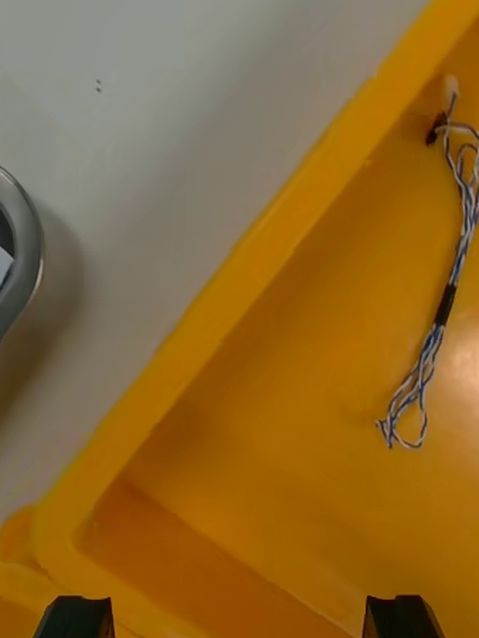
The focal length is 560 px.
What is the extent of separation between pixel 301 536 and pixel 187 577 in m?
0.071

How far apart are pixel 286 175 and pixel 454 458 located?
0.529ft

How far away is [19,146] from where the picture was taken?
24.9cm

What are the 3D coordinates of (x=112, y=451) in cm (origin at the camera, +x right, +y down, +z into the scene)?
(-4.5, 4.7, 19.8)

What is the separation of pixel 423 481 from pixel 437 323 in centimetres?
8.0

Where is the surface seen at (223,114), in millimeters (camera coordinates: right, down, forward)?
(-7, -91, 252)

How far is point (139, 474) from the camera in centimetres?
26.6

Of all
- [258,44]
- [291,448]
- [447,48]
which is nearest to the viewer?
[447,48]

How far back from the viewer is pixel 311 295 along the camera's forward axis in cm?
26.2

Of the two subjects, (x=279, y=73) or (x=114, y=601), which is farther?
(x=279, y=73)

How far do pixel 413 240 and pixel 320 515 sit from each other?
0.463 ft

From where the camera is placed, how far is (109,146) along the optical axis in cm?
25.1

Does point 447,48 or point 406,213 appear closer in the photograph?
point 447,48

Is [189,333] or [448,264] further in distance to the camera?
[448,264]

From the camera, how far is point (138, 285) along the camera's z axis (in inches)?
10.22

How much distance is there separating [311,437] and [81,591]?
0.123 m

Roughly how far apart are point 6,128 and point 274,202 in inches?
5.29

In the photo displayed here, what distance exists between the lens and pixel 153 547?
0.759ft

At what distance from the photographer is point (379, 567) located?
0.924 ft

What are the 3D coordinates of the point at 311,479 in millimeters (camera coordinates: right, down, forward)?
(35, 79, 273)

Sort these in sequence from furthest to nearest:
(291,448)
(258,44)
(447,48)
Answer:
(291,448) > (258,44) > (447,48)

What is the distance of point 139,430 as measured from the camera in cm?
19.8

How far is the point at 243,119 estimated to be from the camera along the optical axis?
0.252 metres
